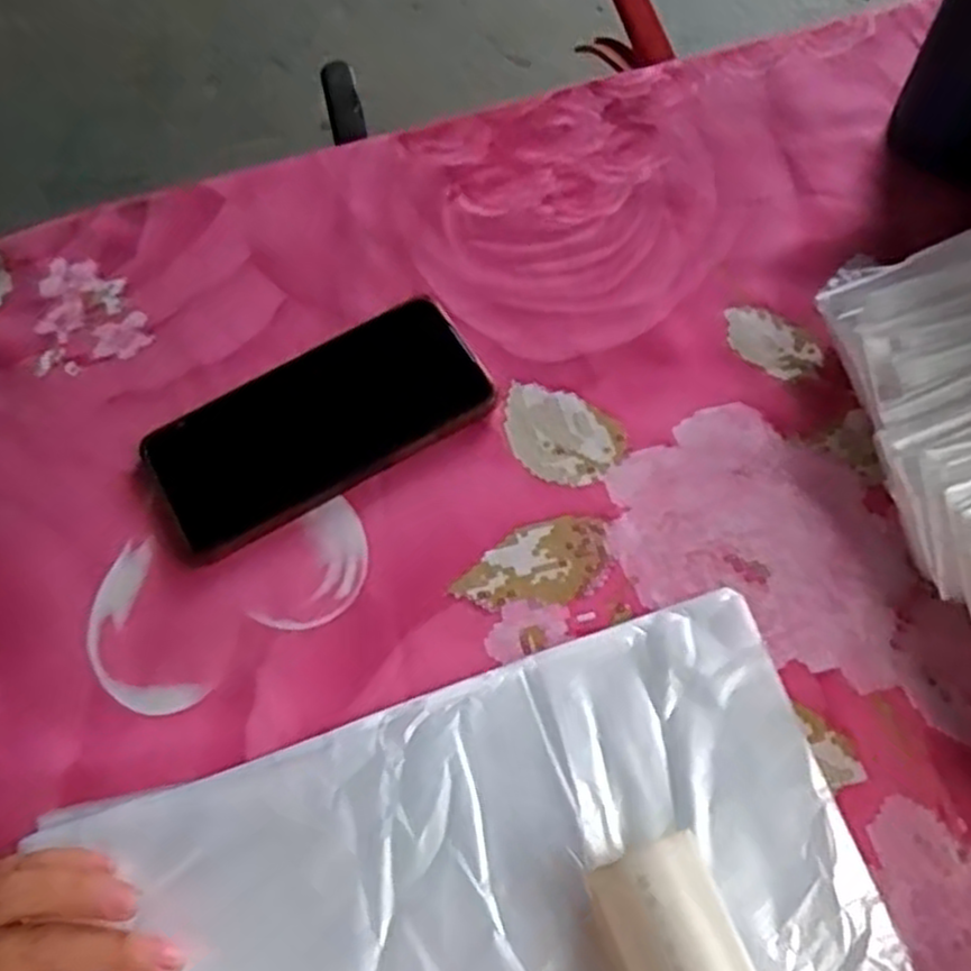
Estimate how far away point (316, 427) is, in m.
0.409
